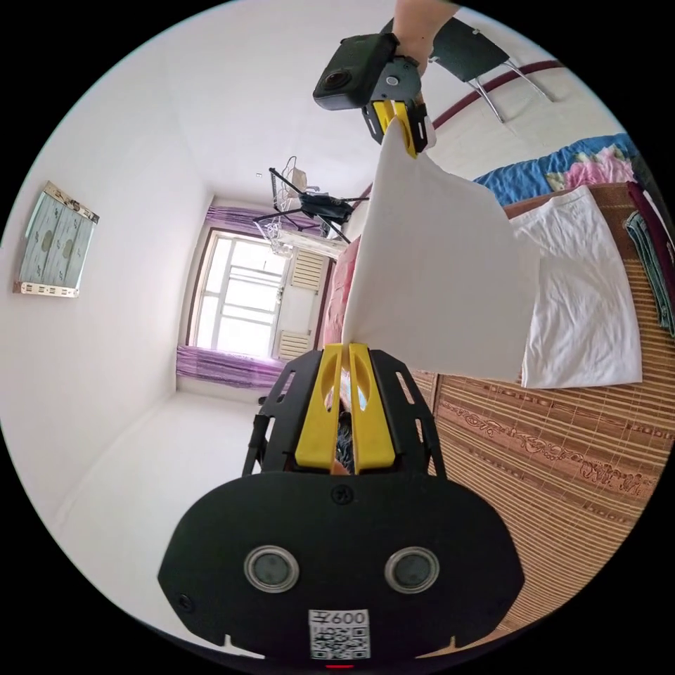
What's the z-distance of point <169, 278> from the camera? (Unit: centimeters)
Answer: Approximately 275.1 cm
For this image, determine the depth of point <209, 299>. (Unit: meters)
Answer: Approximately 4.045 m
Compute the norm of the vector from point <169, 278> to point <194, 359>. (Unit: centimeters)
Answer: Approximately 192.6 cm
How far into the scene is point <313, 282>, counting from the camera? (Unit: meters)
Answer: Approximately 4.607 m
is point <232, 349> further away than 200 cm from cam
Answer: Yep
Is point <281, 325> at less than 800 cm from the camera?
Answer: Yep
